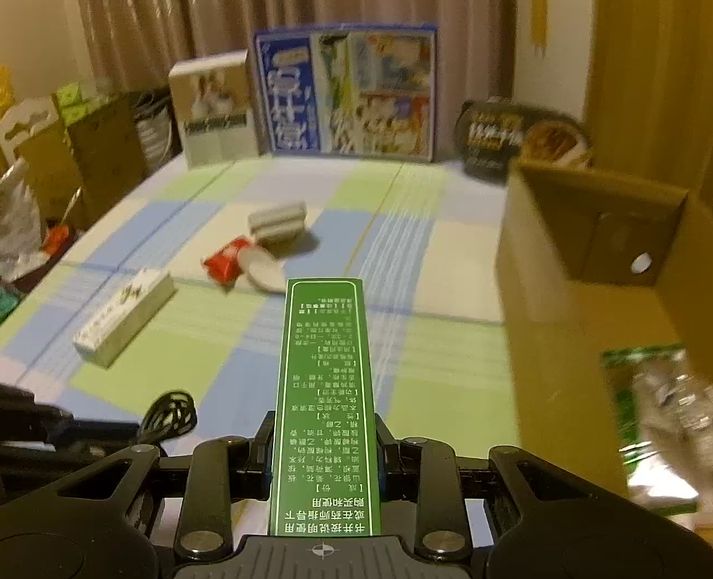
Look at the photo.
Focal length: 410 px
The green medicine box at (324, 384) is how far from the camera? 5 in.
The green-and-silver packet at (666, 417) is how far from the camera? 8 in.
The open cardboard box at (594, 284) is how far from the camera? 16 in.
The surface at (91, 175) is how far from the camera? 42 in.
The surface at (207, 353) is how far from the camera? 14 in.
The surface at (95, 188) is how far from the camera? 43 in.
